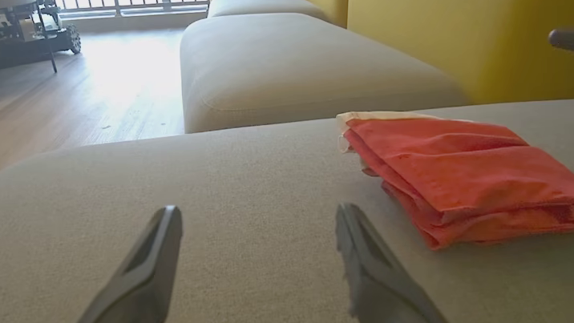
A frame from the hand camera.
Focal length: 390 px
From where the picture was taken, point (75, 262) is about 284 mm away.
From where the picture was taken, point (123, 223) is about 324 mm away.
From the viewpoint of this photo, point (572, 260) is 287 mm away.
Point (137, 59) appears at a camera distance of 2639 mm.
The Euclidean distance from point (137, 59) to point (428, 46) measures 2144 mm.
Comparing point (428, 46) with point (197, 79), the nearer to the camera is point (197, 79).
